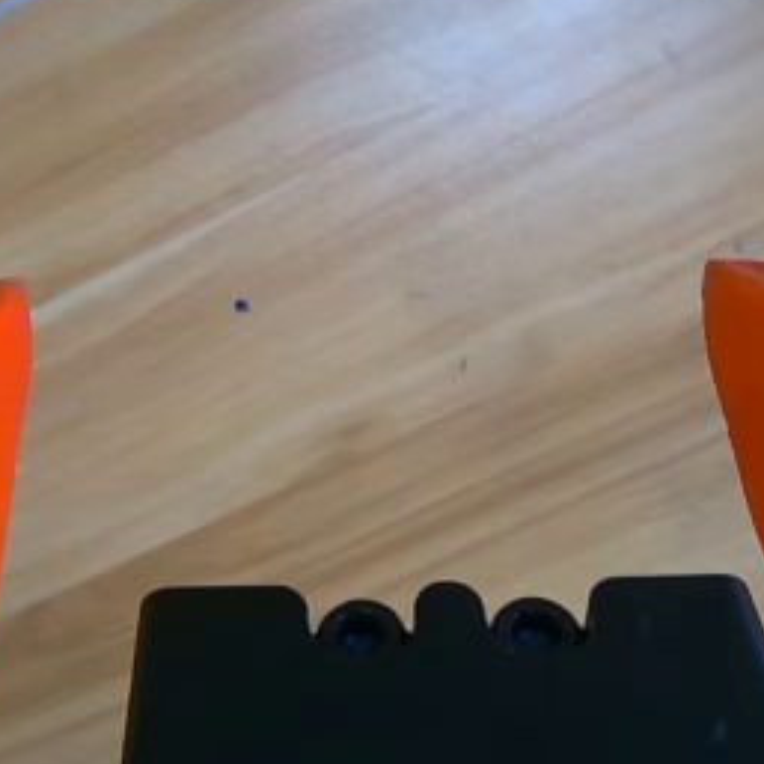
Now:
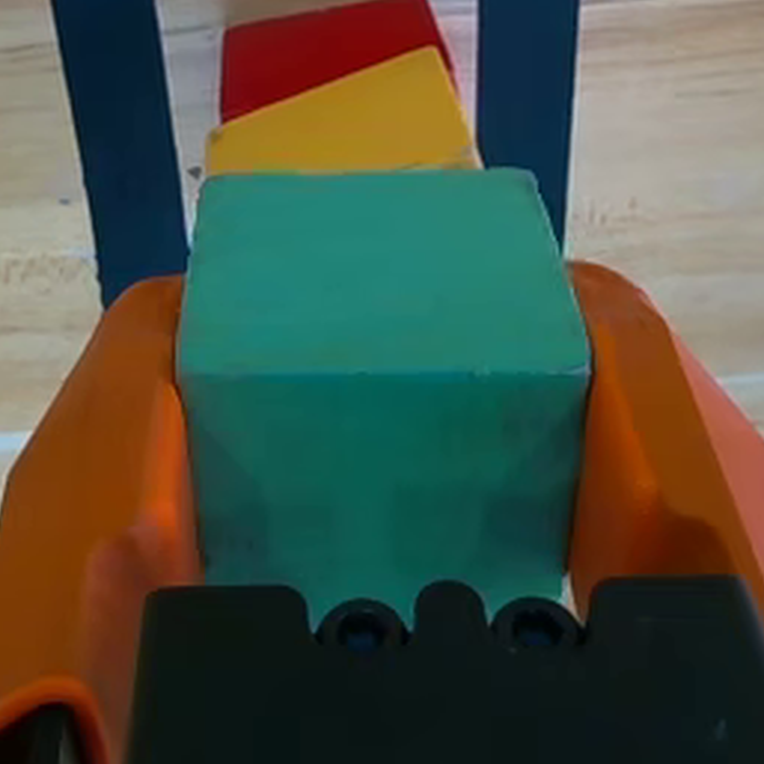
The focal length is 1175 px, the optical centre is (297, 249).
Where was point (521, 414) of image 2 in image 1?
out of view
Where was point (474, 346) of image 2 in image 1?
out of view
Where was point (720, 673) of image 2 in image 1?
on the gripper
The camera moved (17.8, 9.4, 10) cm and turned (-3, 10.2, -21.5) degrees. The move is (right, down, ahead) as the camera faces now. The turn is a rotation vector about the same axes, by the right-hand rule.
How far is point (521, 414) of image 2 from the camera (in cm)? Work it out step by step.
Same point in image 1: out of view, so can't triangulate
Depth by eye ≈ 11.6 cm
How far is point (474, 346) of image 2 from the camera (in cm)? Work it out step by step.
Same point in image 1: out of view, so can't triangulate
Depth by eye ≈ 11.6 cm
